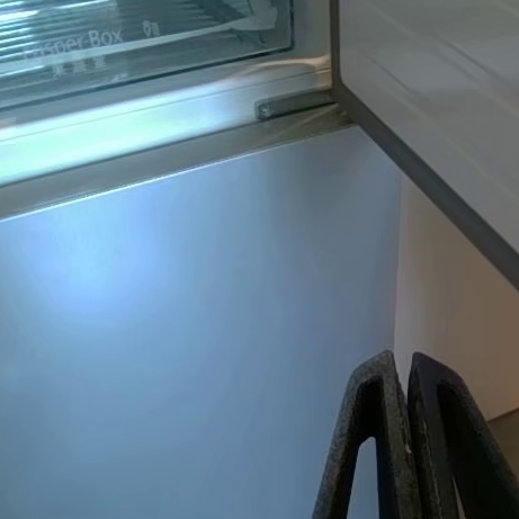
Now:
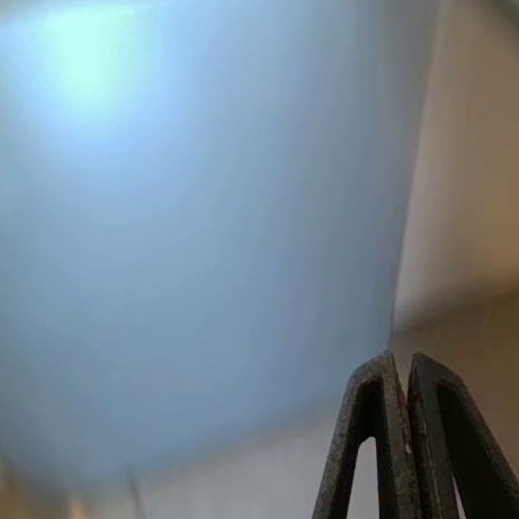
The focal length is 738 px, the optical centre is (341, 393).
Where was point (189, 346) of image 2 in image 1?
[189, 503]
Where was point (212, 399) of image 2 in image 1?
out of view
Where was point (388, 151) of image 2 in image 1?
[367, 305]
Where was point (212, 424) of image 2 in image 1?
out of view
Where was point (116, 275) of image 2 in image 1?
[115, 438]
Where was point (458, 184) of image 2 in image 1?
[438, 331]
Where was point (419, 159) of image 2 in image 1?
[397, 310]
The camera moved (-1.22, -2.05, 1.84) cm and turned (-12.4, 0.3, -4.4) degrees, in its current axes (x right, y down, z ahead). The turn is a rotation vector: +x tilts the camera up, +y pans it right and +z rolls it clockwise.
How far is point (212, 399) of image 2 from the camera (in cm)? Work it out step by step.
Same point in image 1: out of view, so can't triangulate
Estimated depth ≈ 114.0 cm
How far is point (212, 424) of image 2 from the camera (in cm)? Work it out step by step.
Same point in image 1: out of view, so can't triangulate
Estimated depth ≈ 119.5 cm
